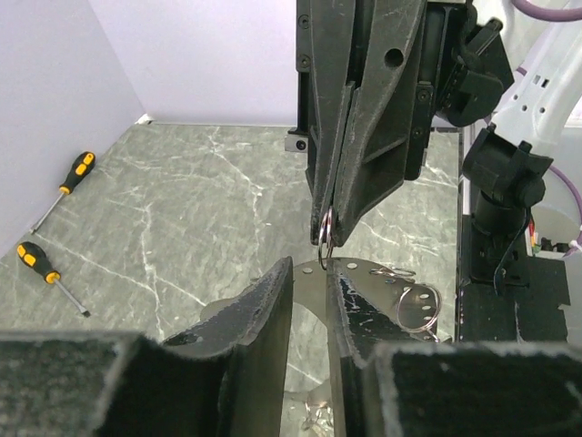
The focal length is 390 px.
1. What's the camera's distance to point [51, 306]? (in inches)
22.9 inches.
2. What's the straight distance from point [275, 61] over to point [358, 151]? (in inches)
26.5 inches.
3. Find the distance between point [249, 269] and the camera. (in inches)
22.0 inches.
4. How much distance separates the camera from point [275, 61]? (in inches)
30.0 inches.
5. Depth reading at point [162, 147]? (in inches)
32.5 inches.
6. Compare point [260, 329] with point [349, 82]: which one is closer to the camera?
Point [260, 329].
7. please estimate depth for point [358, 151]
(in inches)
6.0 inches.
